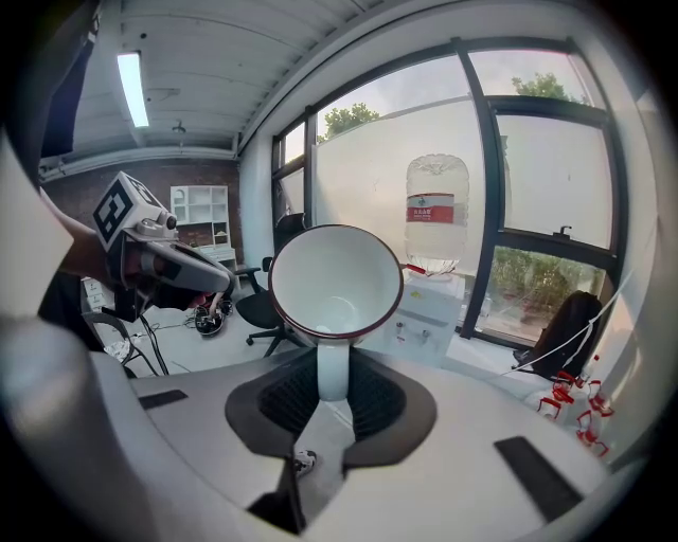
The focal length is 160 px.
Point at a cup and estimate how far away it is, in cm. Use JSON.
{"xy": [336, 279], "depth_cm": 11.2}
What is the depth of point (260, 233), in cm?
236.0
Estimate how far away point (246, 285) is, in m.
2.61
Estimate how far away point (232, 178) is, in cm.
258.0
